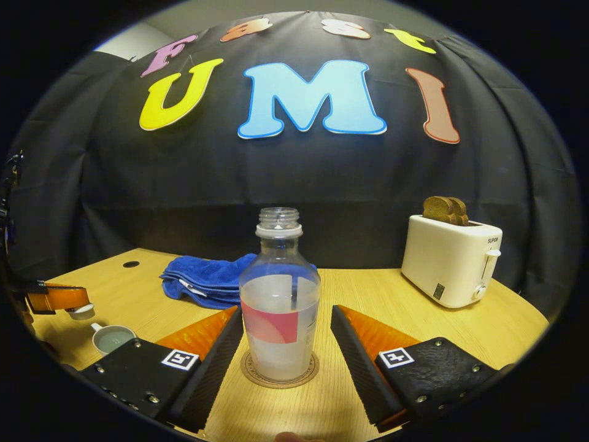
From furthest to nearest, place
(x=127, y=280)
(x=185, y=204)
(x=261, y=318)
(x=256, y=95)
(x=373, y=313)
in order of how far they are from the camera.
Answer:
(x=185, y=204) → (x=256, y=95) → (x=127, y=280) → (x=373, y=313) → (x=261, y=318)

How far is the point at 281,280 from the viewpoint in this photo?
0.379 feet

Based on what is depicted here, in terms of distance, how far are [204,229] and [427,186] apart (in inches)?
24.05

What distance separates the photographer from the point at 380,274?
1.433ft

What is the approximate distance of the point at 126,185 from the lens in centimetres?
46.2

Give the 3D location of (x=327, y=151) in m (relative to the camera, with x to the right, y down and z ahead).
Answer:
(0.078, -0.182, 0.423)

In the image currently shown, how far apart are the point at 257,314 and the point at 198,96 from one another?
64.8cm

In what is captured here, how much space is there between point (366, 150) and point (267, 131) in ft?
0.786

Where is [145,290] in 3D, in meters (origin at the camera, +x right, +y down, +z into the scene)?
(-0.324, 0.169, 0.310)

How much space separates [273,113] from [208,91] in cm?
25.0

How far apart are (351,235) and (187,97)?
26.52 inches

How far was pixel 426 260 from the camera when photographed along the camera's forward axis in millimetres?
320

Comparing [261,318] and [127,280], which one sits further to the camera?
[127,280]

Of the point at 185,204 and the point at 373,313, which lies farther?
the point at 185,204

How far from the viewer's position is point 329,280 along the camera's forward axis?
1.371ft

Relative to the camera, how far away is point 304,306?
0.116 m

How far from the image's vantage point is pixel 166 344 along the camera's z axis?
6.9 cm

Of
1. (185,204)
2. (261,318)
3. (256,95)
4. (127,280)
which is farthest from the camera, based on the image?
(185,204)

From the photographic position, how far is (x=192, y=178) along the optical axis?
0.480m

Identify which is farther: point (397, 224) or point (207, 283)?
point (397, 224)

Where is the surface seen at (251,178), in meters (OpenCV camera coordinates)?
(-0.103, -0.117, 0.455)

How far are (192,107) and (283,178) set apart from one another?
1.271ft

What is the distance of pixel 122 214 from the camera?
0.473 m
